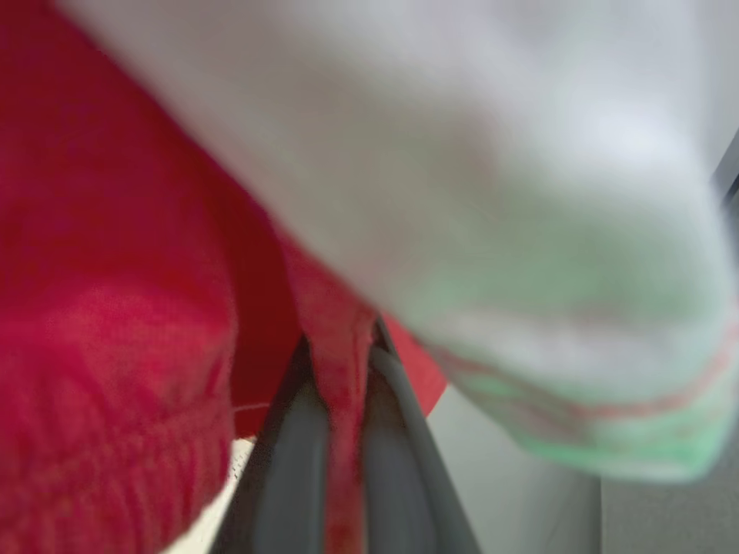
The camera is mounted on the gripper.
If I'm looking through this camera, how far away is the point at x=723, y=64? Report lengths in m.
~0.425m
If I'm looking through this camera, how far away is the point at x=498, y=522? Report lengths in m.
~0.461m
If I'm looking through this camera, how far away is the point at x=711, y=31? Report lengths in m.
~0.409m
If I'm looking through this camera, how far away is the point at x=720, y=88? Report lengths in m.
~0.441m
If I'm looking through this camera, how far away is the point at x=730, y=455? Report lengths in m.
~0.228m
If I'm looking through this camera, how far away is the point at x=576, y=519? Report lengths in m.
~0.459m
